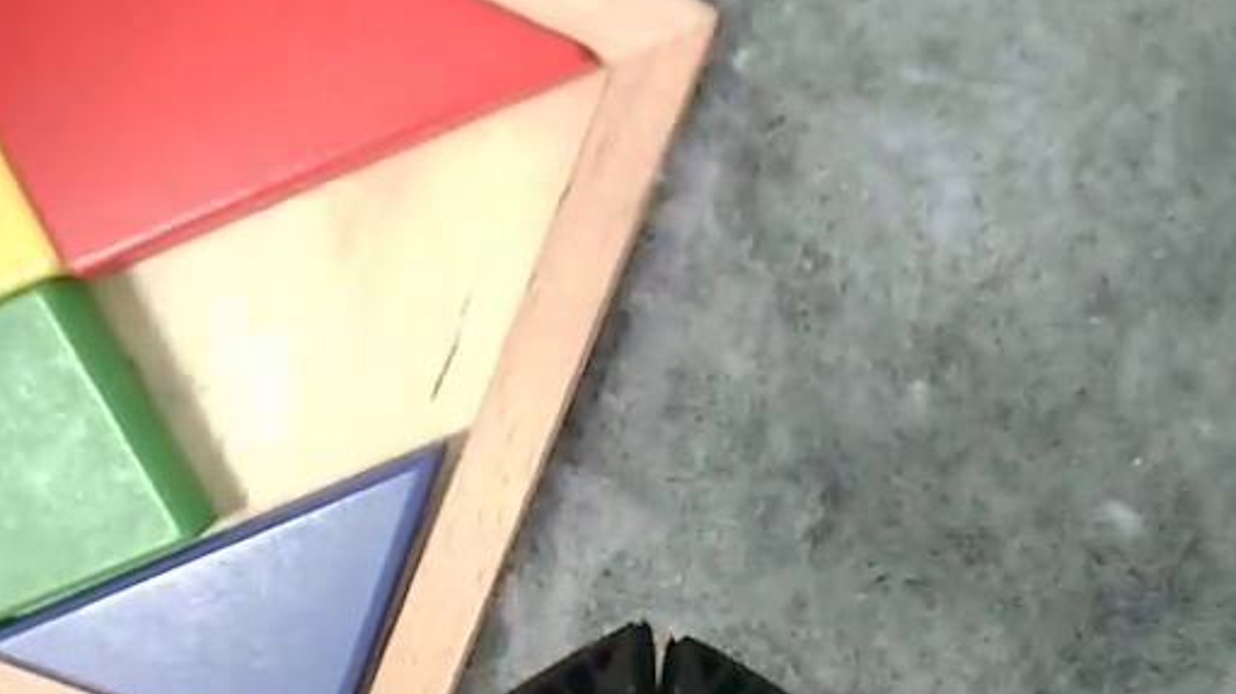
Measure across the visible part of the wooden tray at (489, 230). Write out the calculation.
Real size ≈ 5.9 cm
Opposite edges: (136, 269), (544, 452)
Size in the image = √((544 - 136)² + (452 - 269)²) = 447 px
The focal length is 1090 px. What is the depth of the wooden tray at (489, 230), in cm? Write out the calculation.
Distance from the camera = focal length × real size / size in the image = 1090 × 5.9 / 447 = 14.4 cm
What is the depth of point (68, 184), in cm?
13.3
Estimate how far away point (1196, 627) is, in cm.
16.3
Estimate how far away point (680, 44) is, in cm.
13.3
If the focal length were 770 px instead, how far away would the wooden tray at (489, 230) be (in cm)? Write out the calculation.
Distance from the camera = focal length × real size / size in the image = 770 × 5.9 / 447 = 10.2 cm
